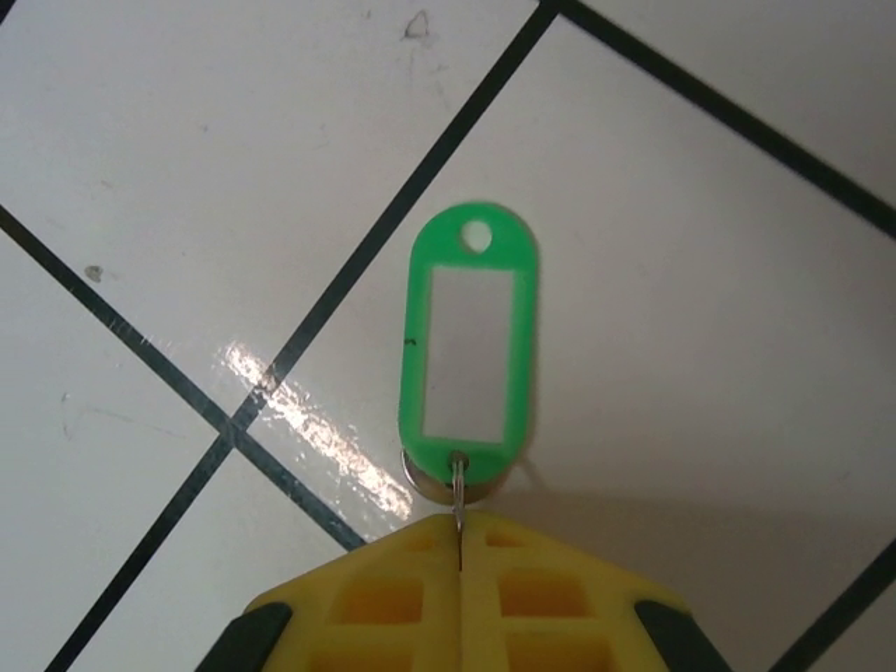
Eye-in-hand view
Which side of the white tile located at <101, 441>, right or left in the image, would need padding to protect it from a sideways knock against the green plastic tag located at <440, 251>?
Answer: right
Which way do you tap the white tile located at <101, 441>, right or left in this view, to close the gap between it and the green plastic tag located at <440, 251>?
Answer: right
